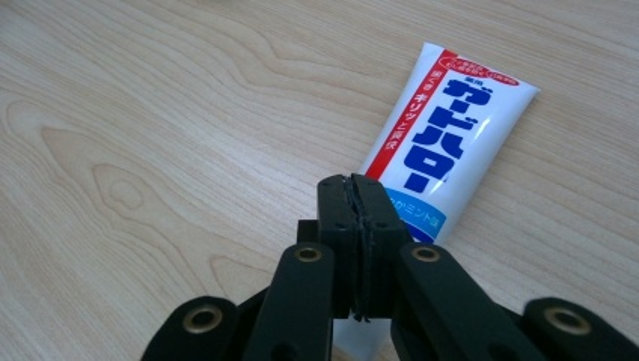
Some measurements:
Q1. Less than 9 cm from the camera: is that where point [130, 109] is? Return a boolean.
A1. False

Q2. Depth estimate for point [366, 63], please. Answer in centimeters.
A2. 19.2

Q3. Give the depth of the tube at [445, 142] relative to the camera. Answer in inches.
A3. 5.7

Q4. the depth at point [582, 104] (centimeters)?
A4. 16.1

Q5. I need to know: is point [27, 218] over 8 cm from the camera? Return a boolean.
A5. True

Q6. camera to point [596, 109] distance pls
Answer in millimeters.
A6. 159

